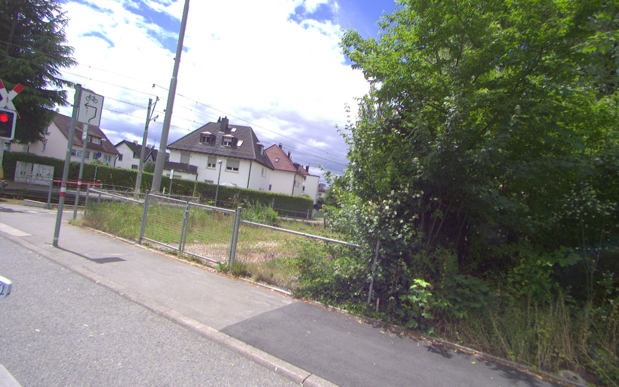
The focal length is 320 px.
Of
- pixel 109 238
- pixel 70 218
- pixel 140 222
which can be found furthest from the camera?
pixel 70 218

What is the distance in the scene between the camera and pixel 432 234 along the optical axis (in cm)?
477

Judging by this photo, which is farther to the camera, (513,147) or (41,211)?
(41,211)

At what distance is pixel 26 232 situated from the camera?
7.27 meters

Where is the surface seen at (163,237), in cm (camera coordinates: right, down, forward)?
(-378, 86, 814)

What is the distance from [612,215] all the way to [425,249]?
2545 mm

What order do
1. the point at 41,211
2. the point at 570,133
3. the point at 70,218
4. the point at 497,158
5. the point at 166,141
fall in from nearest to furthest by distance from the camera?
the point at 497,158 < the point at 570,133 < the point at 70,218 < the point at 41,211 < the point at 166,141

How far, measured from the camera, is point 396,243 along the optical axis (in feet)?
15.5

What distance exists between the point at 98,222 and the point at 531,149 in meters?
9.91

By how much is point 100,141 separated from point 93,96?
60.4m

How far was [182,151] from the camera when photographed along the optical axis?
41.5 meters

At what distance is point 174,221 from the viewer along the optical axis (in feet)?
33.5

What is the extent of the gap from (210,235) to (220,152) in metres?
33.6

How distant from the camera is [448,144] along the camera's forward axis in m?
3.99

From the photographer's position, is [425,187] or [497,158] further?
[425,187]

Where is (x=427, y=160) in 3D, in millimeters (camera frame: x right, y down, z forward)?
(1564, -536, 4283)

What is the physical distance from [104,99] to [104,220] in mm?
3326

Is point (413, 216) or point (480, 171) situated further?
point (413, 216)

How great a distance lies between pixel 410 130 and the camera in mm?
4260

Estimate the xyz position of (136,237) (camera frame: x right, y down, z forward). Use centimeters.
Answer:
(-423, 82, 772)

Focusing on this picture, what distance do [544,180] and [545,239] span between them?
125 cm

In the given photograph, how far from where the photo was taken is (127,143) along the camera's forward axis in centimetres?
6823

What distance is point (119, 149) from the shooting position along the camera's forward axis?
2706 inches
